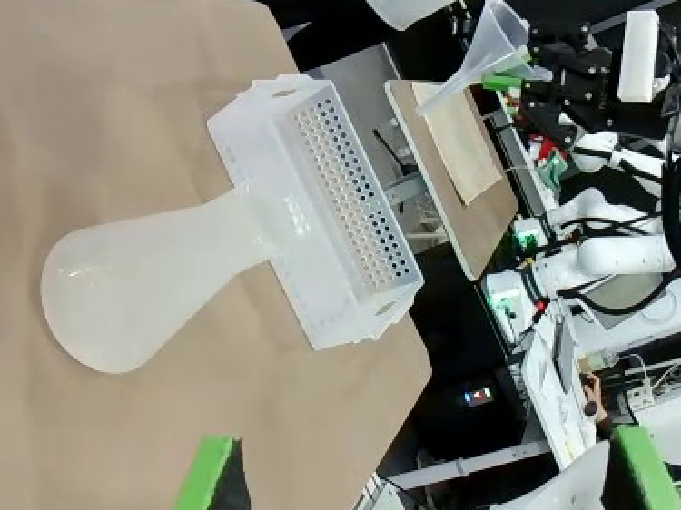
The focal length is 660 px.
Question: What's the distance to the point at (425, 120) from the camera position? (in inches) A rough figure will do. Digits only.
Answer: 73

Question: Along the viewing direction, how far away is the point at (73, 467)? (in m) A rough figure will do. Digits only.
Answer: 0.38

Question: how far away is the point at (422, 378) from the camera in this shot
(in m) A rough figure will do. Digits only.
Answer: 0.90

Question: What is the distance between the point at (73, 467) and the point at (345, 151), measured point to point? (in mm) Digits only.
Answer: 553

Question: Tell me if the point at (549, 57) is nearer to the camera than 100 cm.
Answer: yep

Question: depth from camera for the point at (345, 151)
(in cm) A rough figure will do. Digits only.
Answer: 83

